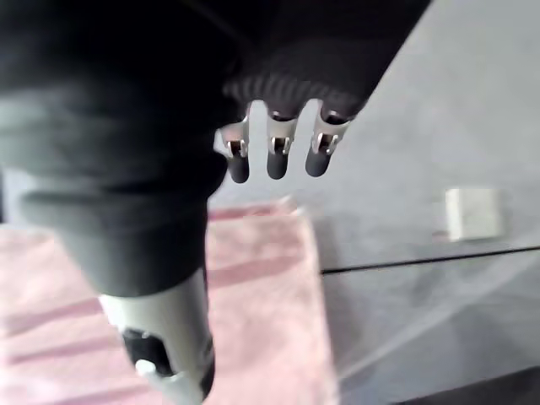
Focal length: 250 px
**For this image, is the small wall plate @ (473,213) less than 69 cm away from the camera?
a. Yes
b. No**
a

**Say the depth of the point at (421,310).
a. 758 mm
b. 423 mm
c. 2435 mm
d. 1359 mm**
b

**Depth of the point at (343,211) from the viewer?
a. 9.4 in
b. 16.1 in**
b

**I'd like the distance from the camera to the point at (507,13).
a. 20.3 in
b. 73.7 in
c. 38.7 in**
a

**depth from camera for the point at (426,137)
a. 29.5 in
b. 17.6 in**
b

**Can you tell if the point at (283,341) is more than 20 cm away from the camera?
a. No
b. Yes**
b

